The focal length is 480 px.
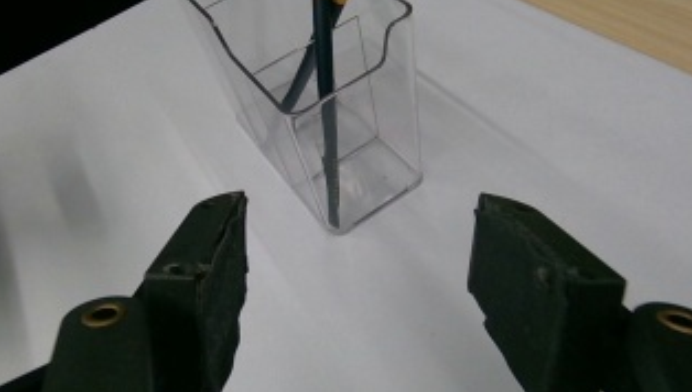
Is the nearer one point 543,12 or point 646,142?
point 646,142

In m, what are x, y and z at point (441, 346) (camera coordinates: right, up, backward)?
(0.040, -0.063, -0.204)

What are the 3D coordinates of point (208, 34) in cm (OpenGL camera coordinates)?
(-6.6, 7.8, -22.5)

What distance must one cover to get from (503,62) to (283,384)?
0.229 meters

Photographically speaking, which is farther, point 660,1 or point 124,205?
point 660,1

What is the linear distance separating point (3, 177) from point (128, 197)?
11.4 cm

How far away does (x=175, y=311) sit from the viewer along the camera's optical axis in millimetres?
68

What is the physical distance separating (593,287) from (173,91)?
0.332 m

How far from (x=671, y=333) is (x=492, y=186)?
0.613ft

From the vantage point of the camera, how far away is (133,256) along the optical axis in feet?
0.851

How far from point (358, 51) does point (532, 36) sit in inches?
5.78

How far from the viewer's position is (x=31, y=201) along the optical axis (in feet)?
0.986

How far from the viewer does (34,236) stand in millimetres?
281

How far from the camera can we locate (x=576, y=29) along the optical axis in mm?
311

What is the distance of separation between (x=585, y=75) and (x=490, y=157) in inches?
3.24

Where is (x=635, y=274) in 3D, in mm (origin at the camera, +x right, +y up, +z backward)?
(122, -33, -210)

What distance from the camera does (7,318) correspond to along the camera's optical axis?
248 mm

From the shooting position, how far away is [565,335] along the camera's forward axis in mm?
74

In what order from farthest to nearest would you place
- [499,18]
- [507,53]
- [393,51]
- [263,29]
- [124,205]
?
1. [499,18]
2. [507,53]
3. [124,205]
4. [263,29]
5. [393,51]

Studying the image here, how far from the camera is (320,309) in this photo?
223mm

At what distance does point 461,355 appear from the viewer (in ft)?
0.659

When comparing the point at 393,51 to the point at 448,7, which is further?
the point at 448,7

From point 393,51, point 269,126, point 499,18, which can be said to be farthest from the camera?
point 499,18
